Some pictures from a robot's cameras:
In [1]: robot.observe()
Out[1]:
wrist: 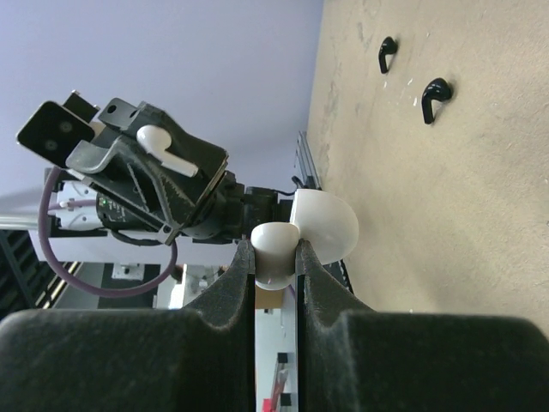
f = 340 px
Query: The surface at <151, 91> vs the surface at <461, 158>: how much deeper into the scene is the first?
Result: 541 mm.
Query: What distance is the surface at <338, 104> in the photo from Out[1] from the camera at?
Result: 504 mm.
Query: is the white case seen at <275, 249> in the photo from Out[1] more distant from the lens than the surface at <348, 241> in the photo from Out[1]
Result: No.
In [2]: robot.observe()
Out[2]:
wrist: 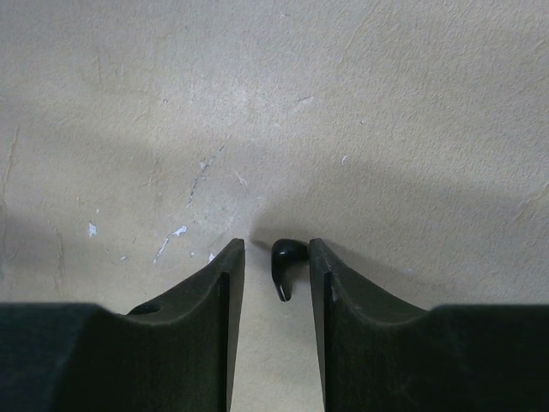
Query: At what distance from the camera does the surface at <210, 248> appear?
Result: 167 mm.
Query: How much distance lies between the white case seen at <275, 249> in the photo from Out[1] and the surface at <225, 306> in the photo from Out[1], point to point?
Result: 56 mm.
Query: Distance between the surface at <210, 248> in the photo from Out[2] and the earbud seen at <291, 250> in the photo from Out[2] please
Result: 43 mm.
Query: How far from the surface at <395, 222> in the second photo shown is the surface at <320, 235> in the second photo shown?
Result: 32 mm.
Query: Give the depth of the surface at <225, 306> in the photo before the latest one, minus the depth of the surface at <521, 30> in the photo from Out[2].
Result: -34 mm.
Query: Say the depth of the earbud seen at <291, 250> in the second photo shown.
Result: 150 mm.
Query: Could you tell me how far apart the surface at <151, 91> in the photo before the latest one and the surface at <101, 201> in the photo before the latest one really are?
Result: 509 mm.
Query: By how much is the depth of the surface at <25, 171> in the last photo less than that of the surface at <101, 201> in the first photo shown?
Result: 140 mm.
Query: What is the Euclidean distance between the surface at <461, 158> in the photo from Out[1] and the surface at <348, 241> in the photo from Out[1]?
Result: 106 mm.
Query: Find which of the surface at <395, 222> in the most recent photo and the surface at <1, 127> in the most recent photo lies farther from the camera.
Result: The surface at <1, 127> in the most recent photo.
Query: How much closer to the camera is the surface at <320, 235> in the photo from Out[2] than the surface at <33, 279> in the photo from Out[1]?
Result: 2985 mm.
